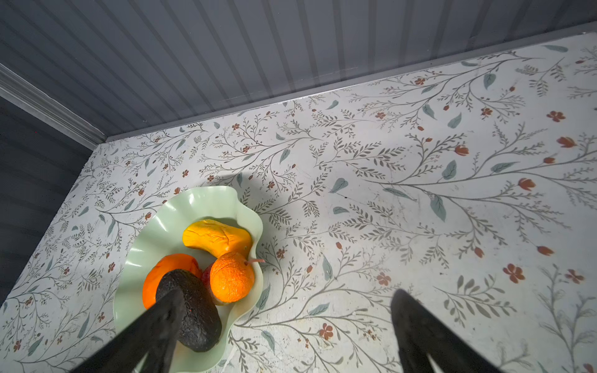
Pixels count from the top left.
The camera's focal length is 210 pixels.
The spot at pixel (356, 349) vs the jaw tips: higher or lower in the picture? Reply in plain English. The spot at pixel (356, 349) is lower in the picture.
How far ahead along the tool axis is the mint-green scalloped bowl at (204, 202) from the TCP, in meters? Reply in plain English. Depth-wise, along the approach, the mint-green scalloped bowl at (204, 202) lies in front of the fingers by 0.229 meters.
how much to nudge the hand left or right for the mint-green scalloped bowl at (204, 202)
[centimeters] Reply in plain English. The lateral move that lines the hand up with the mint-green scalloped bowl at (204, 202) is 13.4 centimeters left.
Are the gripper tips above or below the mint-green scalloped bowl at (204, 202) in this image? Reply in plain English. In the image, the gripper tips are below the mint-green scalloped bowl at (204, 202).
